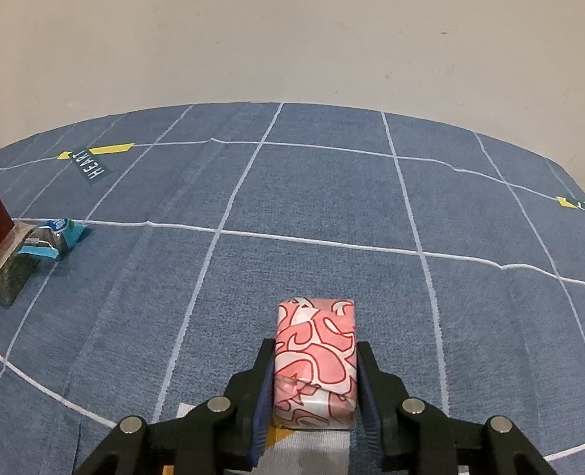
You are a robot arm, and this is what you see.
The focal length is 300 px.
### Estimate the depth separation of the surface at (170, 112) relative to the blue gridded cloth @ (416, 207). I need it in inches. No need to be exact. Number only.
6

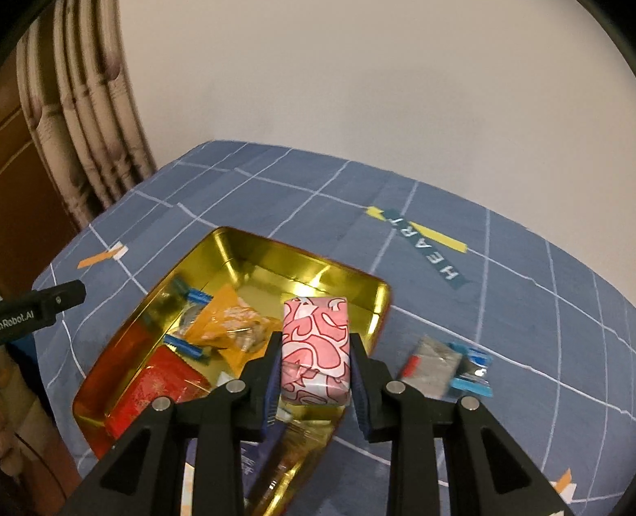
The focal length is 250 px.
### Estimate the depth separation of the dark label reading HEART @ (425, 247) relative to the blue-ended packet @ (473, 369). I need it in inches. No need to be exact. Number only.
5

